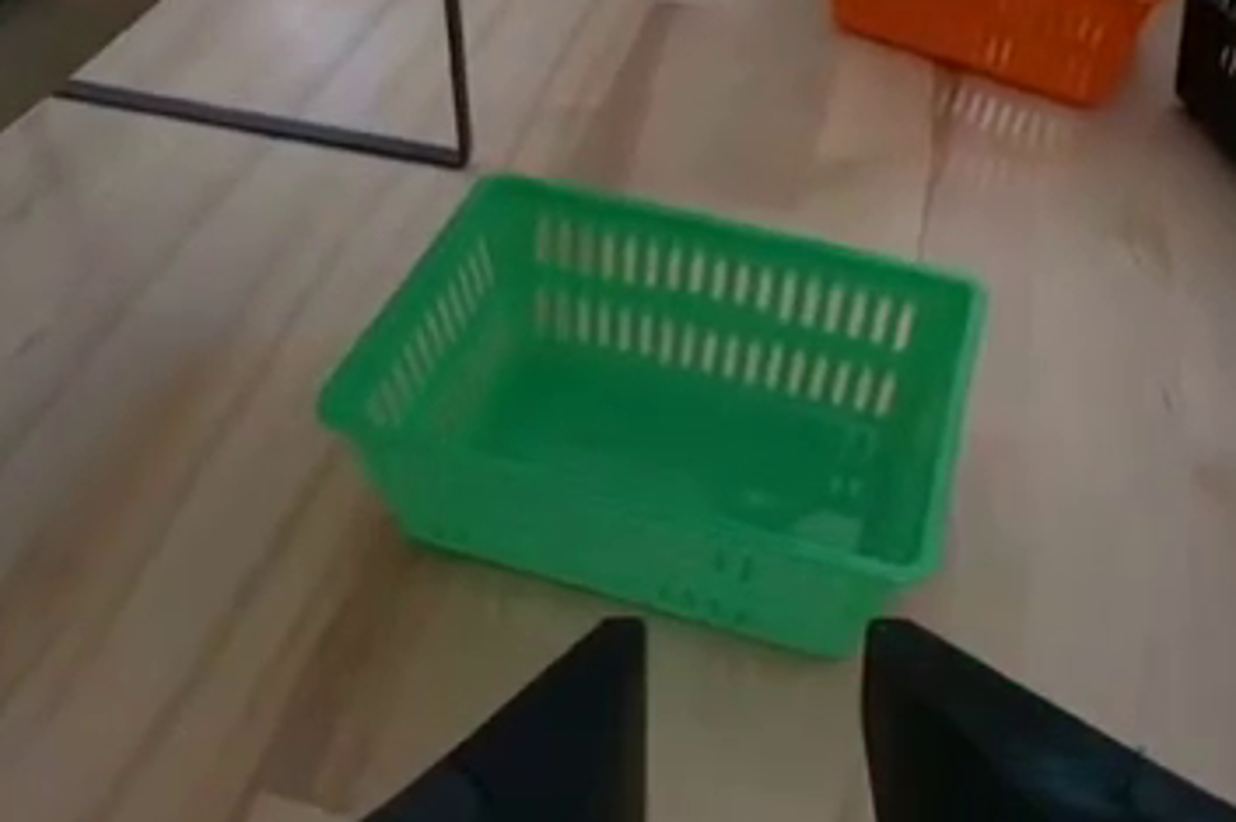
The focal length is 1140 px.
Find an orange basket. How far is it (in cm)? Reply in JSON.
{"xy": [1052, 1], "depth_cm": 47.5}
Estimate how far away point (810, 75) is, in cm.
51.5
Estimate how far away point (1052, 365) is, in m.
0.391
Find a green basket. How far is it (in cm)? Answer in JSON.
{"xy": [646, 397], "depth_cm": 37.3}
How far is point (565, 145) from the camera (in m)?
0.470
